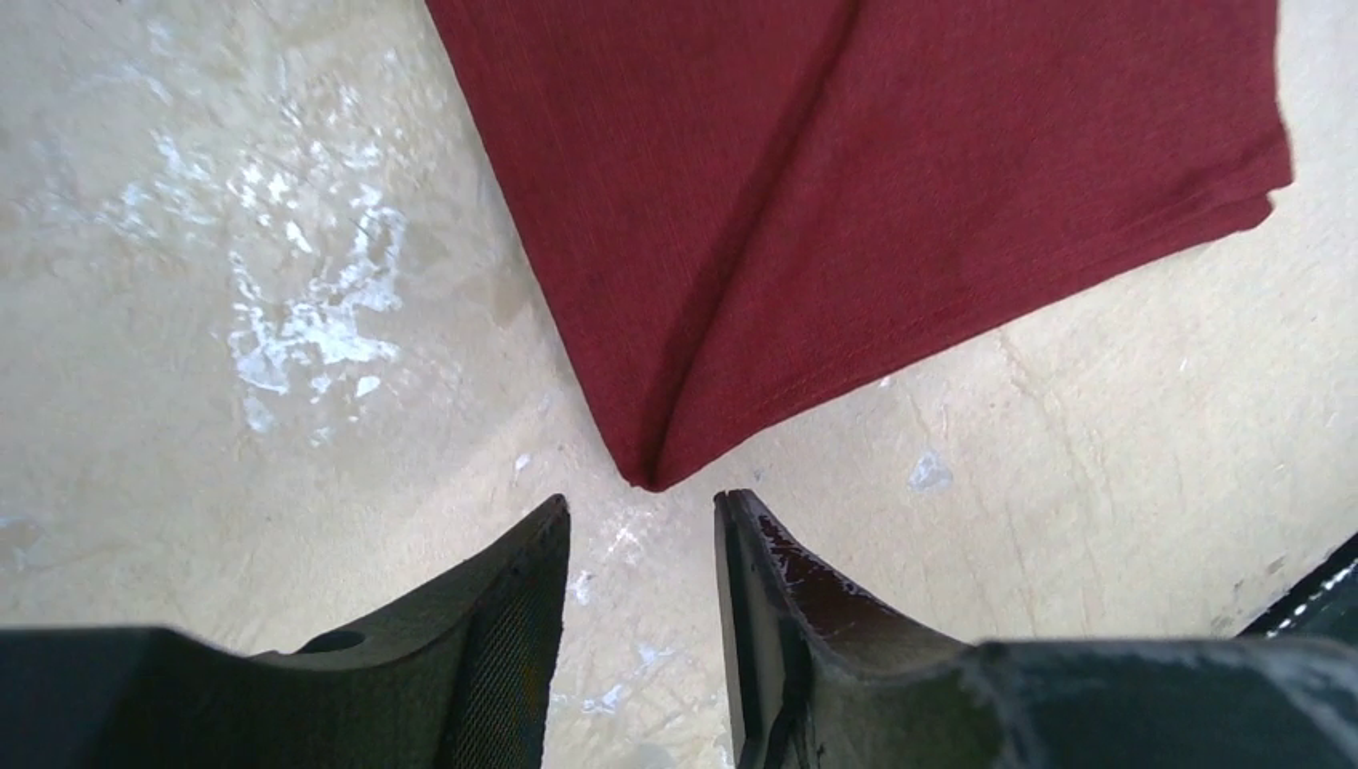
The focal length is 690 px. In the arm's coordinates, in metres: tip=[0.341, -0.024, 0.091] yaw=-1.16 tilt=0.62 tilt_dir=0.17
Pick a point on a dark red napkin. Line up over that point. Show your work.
Dark red napkin: at (817, 180)
Where the gripper would land: (624, 414)
Gap right in the image: about 0.060 m
Gap up in the image: about 0.073 m
Image right, in the arm's axes = (cos(yaw), sin(yaw)) = (cos(-1.16), sin(-1.16)) = (0.399, -0.917)
Image up, in the arm's axes = (-sin(yaw), cos(yaw)) = (0.917, 0.399)
Move = gap right * image right + gap up * image up = 0.060 * (0.399, -0.917) + 0.073 * (0.917, 0.399) = (0.091, -0.026) m
Goal = tip + move = (0.341, -0.024) + (0.091, -0.026) = (0.432, -0.050) m
Distance to move = sqrt(0.091^2 + (-0.026)^2) = 0.095 m
Lined up before moving (within 0.02 m)? 0.095 >= 0.02, so no
